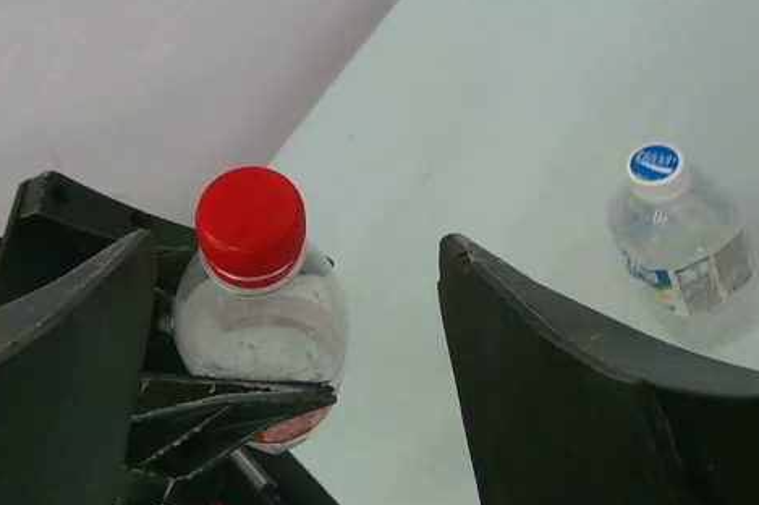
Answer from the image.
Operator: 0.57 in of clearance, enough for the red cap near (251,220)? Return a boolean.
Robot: False
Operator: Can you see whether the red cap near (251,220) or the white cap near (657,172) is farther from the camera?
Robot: The white cap.
